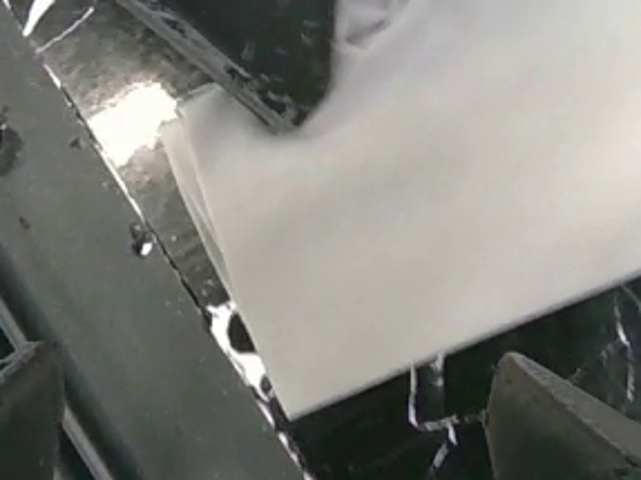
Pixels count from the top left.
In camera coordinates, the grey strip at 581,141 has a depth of 7.3 inches.
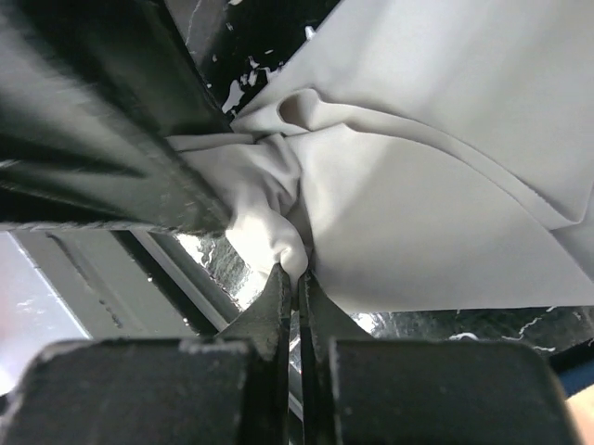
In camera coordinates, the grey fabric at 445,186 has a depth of 4.4 inches.
